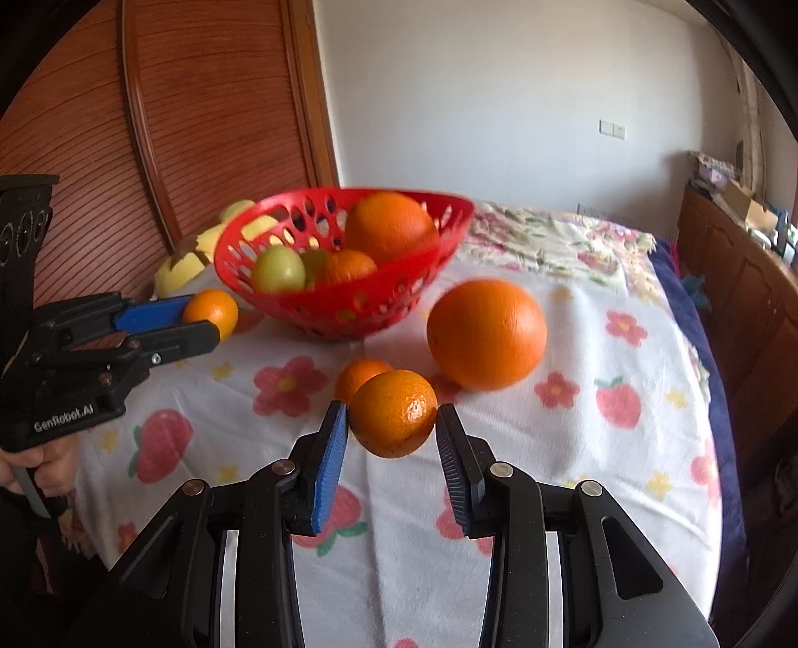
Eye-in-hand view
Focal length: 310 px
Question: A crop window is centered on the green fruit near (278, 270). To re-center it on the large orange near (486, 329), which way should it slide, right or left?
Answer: right

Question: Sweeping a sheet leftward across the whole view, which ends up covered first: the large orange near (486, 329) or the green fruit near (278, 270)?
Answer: the large orange

